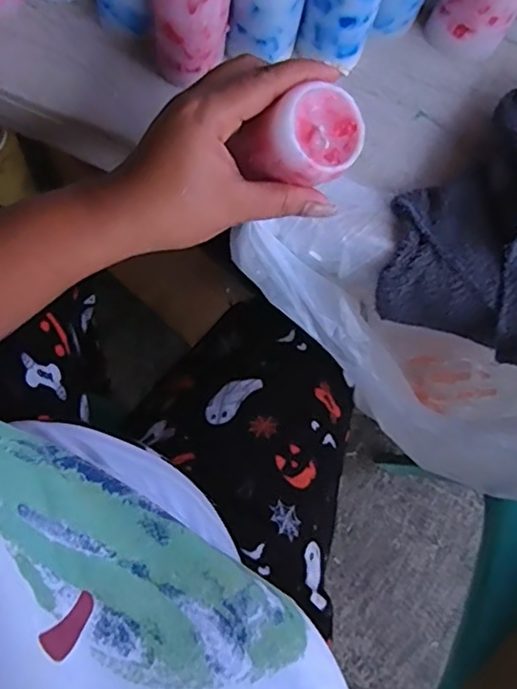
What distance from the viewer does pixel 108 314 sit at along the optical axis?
1065 mm

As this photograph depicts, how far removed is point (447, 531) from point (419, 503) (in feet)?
0.218

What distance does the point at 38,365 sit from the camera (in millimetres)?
515

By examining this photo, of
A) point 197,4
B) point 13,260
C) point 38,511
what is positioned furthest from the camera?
point 197,4

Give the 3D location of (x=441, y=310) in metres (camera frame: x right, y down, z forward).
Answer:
(0.122, -0.024, 0.430)

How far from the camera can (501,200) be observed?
0.382 m

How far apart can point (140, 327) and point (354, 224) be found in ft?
2.469

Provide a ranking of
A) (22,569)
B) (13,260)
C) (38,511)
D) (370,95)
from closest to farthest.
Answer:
(22,569), (38,511), (13,260), (370,95)

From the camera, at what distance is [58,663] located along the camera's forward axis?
0.198 metres

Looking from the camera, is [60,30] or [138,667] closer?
[138,667]

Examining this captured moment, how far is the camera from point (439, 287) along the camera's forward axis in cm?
41.4

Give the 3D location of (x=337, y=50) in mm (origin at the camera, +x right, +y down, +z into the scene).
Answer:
(53, -202, 417)

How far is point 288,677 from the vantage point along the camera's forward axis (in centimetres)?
23.6

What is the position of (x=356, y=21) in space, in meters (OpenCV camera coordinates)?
(0.063, -0.210, 0.395)

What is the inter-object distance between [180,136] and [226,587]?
0.685ft

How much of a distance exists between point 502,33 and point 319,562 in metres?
0.410

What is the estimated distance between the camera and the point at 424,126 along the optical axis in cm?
43.7

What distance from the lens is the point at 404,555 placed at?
109.2 centimetres

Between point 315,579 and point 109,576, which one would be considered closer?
point 109,576

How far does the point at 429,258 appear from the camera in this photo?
0.403 m

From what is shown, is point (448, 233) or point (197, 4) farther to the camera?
point (448, 233)

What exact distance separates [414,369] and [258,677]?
1.277ft

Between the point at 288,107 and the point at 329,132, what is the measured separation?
0.028 m
